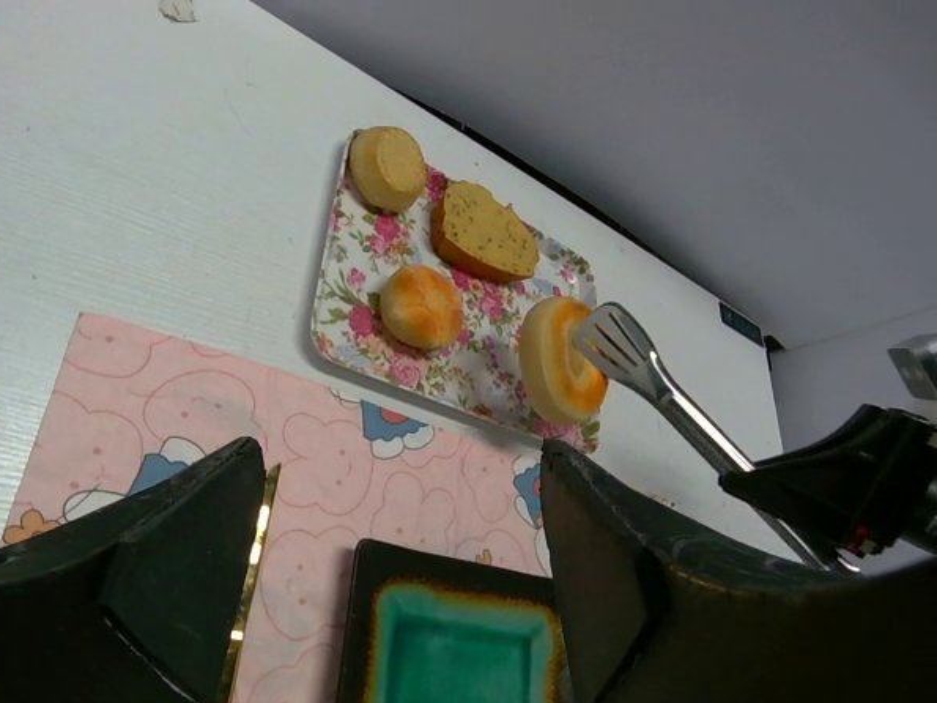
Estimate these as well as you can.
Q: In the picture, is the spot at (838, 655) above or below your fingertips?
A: Below.
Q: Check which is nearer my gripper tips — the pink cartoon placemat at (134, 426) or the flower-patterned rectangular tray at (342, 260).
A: The pink cartoon placemat.
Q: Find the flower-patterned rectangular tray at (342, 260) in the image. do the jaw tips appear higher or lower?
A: Lower.
